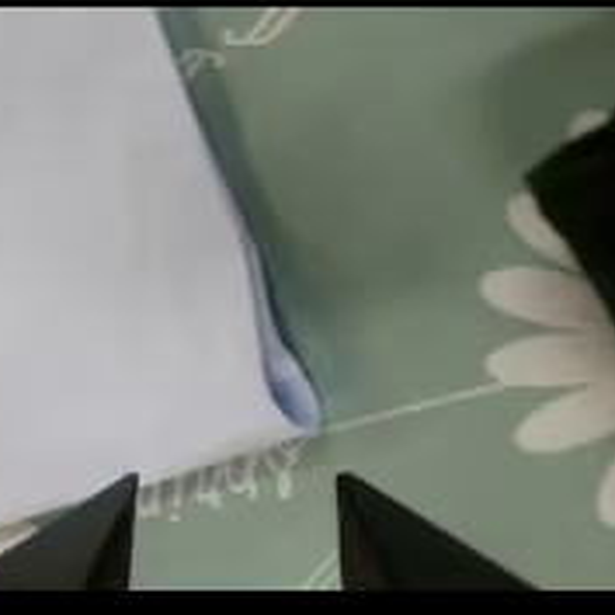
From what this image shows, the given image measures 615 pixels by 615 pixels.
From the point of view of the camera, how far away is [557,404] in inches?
8.44

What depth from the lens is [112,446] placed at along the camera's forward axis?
282mm

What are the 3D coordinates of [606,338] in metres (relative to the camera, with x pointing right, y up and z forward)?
(0.074, -0.008, 0.206)

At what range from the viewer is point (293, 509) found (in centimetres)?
26.0

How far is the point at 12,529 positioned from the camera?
32.7cm

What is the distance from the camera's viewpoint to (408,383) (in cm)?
22.9

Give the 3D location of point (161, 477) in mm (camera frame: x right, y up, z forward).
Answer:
(-51, -60, 276)

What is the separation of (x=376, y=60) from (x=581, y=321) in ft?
0.277

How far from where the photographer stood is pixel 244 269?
0.241 m

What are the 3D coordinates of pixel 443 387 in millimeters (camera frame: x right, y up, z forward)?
(37, -22, 225)

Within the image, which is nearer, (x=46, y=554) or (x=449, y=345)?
(x=46, y=554)

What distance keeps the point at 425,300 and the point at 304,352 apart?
4.2 centimetres

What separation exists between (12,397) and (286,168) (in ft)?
0.490

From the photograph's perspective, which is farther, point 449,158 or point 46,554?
point 449,158

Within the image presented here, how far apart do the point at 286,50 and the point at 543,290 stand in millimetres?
93

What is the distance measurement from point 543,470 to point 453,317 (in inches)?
1.88

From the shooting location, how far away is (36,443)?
300 millimetres

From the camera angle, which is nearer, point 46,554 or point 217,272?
point 46,554

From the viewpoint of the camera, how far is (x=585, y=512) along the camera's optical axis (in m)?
0.220

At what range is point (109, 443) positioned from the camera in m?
0.282

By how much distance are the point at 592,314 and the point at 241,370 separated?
0.102 m
